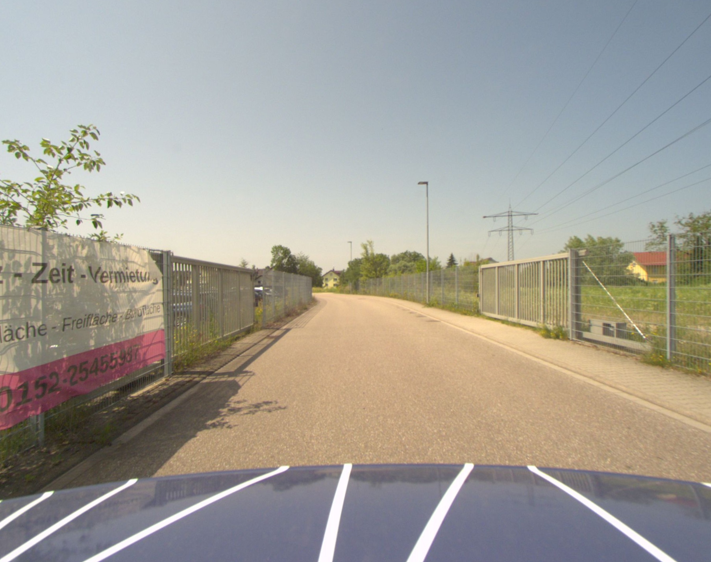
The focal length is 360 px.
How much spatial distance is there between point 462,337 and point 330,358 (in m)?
4.20

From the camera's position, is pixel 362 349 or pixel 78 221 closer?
pixel 78 221

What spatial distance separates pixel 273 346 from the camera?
32.0ft

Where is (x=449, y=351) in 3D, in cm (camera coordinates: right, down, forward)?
(218, 163, 828)

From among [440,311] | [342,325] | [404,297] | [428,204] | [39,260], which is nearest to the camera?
[39,260]

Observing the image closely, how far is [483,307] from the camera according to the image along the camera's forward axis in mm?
14377

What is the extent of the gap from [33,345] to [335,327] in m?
10.4

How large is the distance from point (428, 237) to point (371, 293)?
23.1 m

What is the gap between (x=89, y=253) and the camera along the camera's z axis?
13.7 feet

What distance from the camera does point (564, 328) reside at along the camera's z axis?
8.78 m

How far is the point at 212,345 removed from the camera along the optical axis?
8042mm

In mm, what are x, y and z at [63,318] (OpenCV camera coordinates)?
(-2999, 387, 3620)

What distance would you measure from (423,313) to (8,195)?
1544cm

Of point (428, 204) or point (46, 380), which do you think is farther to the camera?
point (428, 204)

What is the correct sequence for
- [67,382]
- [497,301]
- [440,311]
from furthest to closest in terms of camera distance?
[440,311] > [497,301] > [67,382]

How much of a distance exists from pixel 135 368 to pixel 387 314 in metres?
13.6

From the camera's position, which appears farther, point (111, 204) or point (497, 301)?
point (497, 301)

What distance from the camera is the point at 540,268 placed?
10.0 m

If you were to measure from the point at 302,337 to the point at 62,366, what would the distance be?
773 centimetres

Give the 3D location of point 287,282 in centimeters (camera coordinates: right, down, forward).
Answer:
(-328, 8, 1734)

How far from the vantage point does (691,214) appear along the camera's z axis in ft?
230

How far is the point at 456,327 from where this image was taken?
1214 centimetres

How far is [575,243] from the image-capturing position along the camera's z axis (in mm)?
49251
